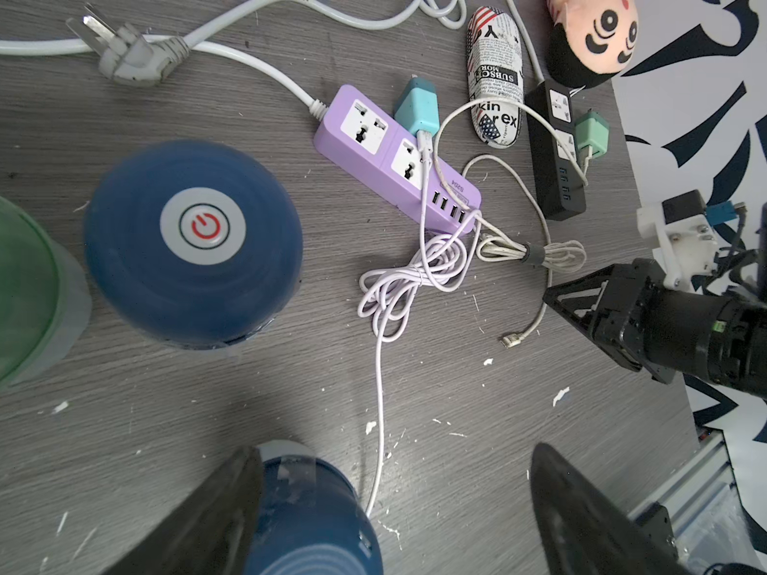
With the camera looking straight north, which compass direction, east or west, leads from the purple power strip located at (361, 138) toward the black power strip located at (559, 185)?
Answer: East.
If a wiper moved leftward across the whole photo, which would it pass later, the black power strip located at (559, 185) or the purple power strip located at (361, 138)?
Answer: The purple power strip.
